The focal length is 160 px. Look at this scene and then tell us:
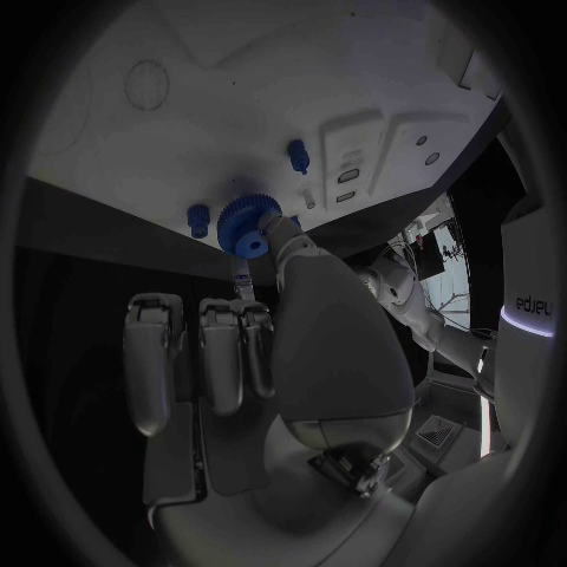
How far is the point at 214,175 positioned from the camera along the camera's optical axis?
0.106 m

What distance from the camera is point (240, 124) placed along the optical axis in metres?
0.077

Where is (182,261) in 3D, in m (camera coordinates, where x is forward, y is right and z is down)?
(0.226, -0.154, -0.028)

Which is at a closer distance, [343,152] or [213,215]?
[343,152]

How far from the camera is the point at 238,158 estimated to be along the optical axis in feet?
0.329

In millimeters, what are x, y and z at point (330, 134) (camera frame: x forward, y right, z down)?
(92, 37, -86)

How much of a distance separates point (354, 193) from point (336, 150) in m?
0.076

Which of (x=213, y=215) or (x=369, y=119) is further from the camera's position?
(x=213, y=215)

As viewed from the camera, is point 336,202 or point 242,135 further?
point 336,202

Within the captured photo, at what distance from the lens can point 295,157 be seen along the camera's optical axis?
10.1cm

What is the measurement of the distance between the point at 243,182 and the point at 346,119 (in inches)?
3.59

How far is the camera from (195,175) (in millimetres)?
99

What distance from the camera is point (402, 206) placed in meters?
0.259

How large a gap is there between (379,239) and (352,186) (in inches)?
16.48

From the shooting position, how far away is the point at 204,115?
6.4cm

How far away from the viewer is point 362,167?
128 mm

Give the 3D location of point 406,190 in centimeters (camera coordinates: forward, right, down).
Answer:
(19.0, 20.5, -11.9)

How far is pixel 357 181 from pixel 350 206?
6.0 cm

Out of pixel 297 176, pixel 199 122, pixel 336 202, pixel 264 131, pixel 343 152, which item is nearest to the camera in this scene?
pixel 199 122

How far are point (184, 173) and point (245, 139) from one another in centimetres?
4.7

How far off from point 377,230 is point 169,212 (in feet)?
1.507

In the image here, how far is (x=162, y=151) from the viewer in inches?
2.77

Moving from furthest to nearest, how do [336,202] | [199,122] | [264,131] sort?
[336,202] > [264,131] > [199,122]
